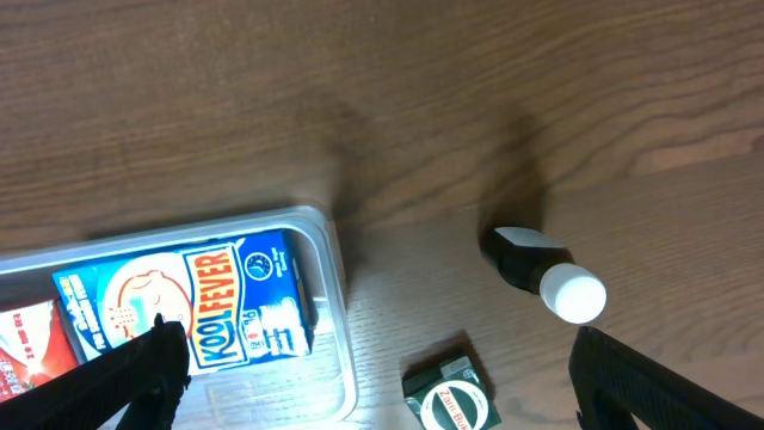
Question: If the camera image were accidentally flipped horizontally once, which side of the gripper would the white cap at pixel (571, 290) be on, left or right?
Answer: left

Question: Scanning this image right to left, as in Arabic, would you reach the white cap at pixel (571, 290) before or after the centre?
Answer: before

